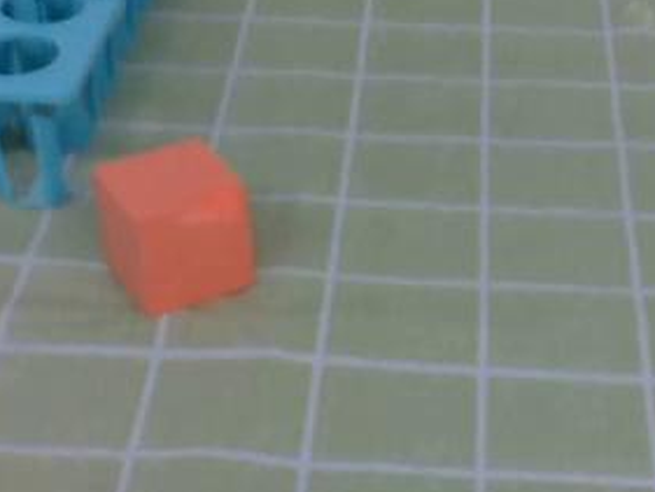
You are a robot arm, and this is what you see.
**Question:** Distance of the spot at pixel (x=420, y=129) from the lens in centimetres?
**Answer:** 51.6 cm

**Question:** What is the depth value of the spot at pixel (x=630, y=131) in centimetres?
**Answer:** 51.5 cm

**Question:** How far from the spot at pixel (x=273, y=201) is the spot at pixel (x=217, y=455) in centimetres?
**Answer:** 11.9 cm

**Question:** If you measured from the camera, how much farther would the spot at pixel (x=527, y=136) be than the spot at pixel (x=217, y=455) in centimetres?
**Answer:** 12.4 cm

**Question:** Calculate the distance from the spot at pixel (x=12, y=117) to the spot at pixel (x=285, y=87). Answer in centimetres.
**Answer:** 10.2 cm

